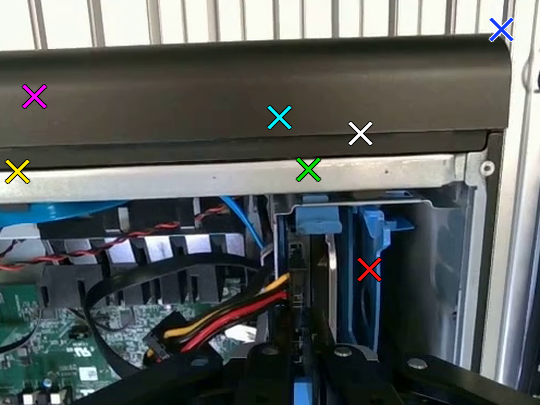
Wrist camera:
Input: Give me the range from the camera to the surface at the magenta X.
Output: 13.3 cm.
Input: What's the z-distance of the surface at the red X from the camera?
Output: 19.8 cm.
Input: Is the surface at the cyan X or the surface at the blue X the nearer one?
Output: The surface at the cyan X.
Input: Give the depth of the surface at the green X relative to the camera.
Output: 14.1 cm.
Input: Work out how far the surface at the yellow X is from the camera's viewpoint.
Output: 14.0 cm.
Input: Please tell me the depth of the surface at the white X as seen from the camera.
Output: 13.7 cm.
